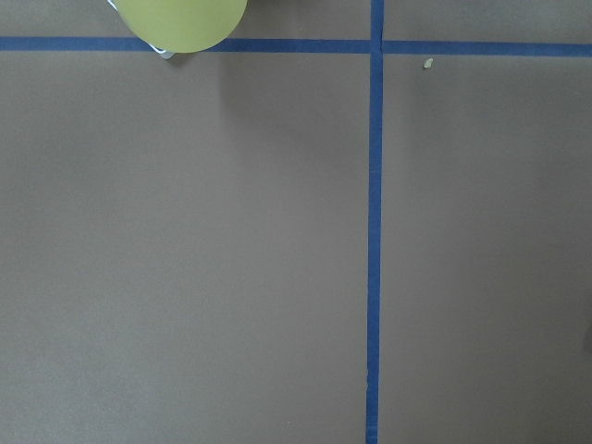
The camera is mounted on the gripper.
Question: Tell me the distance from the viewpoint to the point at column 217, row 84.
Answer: 31.9 cm

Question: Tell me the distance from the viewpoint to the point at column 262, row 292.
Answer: 33.6 cm

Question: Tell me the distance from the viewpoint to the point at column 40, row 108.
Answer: 31.4 cm

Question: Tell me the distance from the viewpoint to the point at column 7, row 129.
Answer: 31.5 cm

